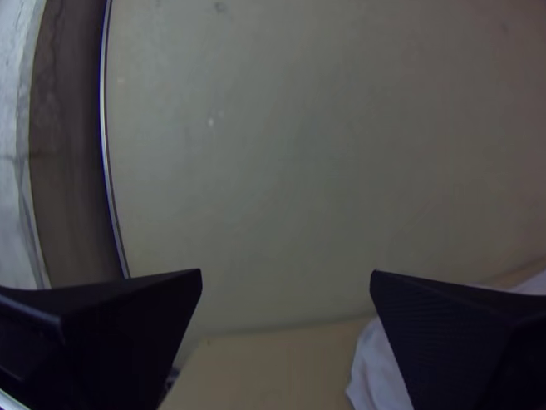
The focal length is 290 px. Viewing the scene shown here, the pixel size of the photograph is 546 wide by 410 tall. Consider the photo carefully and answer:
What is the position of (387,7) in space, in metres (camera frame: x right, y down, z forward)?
(0.269, -0.474, 0.529)

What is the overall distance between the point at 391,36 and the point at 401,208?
1.300 feet

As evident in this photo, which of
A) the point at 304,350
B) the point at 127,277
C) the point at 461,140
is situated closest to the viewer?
the point at 304,350

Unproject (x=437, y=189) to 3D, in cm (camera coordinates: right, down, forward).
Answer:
(35.5, -3.4, 55.1)

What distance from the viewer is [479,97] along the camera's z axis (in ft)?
1.72

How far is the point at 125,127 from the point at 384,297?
671mm

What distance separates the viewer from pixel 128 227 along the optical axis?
2.011ft

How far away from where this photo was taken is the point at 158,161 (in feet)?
1.95

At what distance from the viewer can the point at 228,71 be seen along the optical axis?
0.57 m

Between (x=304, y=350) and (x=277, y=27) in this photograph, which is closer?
(x=304, y=350)

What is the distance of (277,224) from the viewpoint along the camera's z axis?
0.59 metres

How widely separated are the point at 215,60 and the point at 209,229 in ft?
1.22

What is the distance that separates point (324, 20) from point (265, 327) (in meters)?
0.71

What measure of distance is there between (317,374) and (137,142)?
0.59 metres

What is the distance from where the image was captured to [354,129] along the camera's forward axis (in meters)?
0.56

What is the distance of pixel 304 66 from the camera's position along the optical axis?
1.835 feet

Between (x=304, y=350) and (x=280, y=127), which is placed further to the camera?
(x=280, y=127)

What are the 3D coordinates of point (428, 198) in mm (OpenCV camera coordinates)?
(332, -14, 554)

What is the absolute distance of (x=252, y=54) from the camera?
0.57 m

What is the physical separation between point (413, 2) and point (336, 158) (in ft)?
1.54

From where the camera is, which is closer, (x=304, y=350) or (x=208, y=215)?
(x=304, y=350)

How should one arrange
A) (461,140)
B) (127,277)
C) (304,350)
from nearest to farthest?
(304,350), (461,140), (127,277)

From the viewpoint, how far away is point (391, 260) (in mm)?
571
